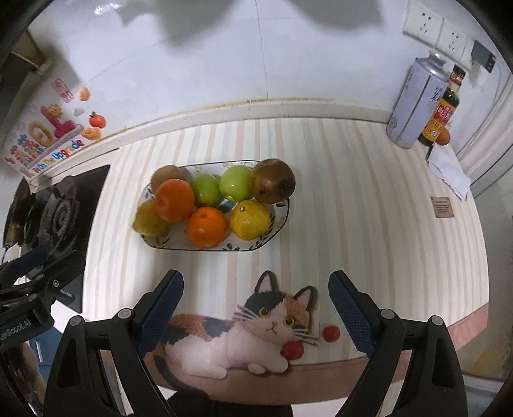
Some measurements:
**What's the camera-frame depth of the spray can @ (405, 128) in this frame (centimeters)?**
30.0 centimeters

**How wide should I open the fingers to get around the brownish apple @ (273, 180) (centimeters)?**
6.2 centimeters

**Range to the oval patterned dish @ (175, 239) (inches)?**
12.5 inches

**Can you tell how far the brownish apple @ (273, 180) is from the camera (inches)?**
10.0 inches

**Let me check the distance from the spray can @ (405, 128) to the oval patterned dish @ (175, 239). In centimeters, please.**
50.8 centimeters

